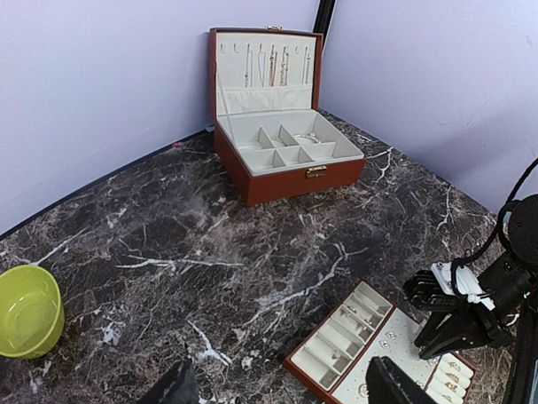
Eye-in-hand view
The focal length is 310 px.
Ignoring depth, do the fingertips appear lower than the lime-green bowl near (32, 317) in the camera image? Yes.
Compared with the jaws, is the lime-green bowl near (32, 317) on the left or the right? Left.
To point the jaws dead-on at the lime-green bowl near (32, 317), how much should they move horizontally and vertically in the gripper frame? 293 millimeters left; 133 millimeters down.
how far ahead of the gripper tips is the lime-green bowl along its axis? 129 millimeters.
